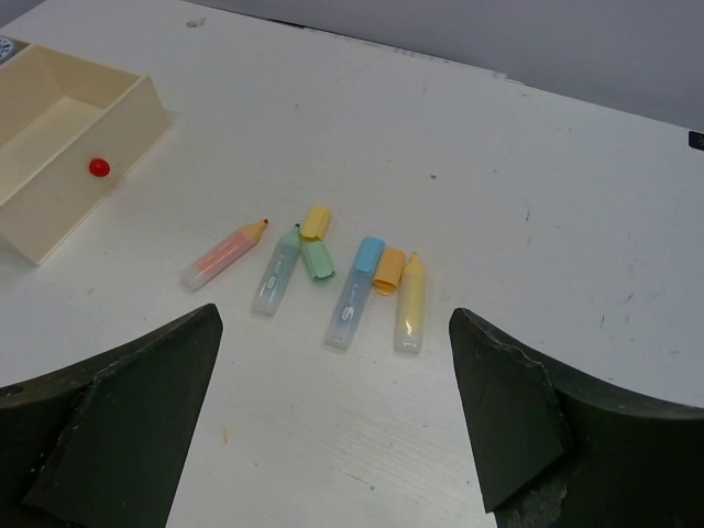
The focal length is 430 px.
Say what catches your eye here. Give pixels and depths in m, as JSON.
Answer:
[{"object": "white table", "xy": [550, 165], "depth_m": 0.503}]

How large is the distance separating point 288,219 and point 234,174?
0.307 feet

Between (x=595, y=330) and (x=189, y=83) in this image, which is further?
(x=189, y=83)

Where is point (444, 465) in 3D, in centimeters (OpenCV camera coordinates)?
(7.1, 15.0, 32.9)

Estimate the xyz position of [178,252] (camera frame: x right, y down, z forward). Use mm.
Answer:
(-175, -18, 434)

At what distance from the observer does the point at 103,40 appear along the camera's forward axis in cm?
64.1

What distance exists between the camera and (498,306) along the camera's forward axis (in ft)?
1.323

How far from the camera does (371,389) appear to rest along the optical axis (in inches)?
14.21

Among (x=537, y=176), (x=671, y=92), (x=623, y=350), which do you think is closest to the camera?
(x=623, y=350)

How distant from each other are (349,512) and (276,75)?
0.538m

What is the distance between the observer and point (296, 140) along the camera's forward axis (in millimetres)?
523

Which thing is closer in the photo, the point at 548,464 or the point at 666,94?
the point at 548,464

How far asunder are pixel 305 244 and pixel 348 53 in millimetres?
353

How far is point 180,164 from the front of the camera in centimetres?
50.0

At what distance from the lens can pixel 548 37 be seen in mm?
564

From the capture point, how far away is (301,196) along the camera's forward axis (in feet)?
1.558

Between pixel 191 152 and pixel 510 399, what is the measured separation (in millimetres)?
503

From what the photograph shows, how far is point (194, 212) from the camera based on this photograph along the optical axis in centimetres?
46.1
